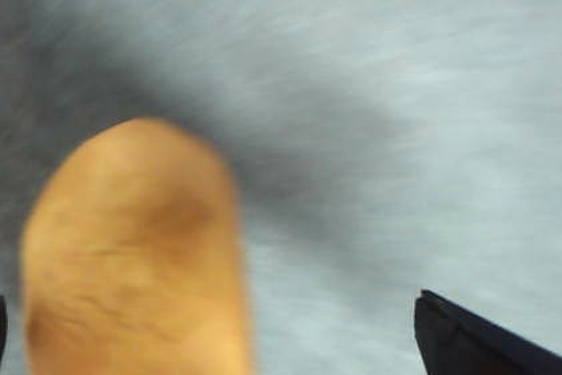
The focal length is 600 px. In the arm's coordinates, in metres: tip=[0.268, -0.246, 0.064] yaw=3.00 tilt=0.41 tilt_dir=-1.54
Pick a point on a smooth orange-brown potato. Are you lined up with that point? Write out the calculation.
Smooth orange-brown potato: at (139, 331)
Going straight down, the gripper lands at: (212, 314)
Offset right in the image ≈ -0.016 m
Offset up in the image ≈ -0.003 m
Image right, in the arm's axes = (cos(yaw), sin(yaw)) = (cos(3.00), sin(3.00)) = (-0.990, 0.141)
Image up, in the arm's axes = (-sin(yaw), cos(yaw)) = (-0.141, -0.990)
Move = offset right * image right + offset up * image up = -0.016 * (-0.990, 0.141) + (-0.003) * (-0.141, -0.990) = (0.016, 0.001) m
Goal = tip + move = (0.268, -0.246) + (0.016, 0.001) = (0.284, -0.245) m
Length of the move = sqrt(0.016^2 + 0.001^2) = 0.016 m
Lined up (within 0.02 m)? 0.016 < 0.02, so yes
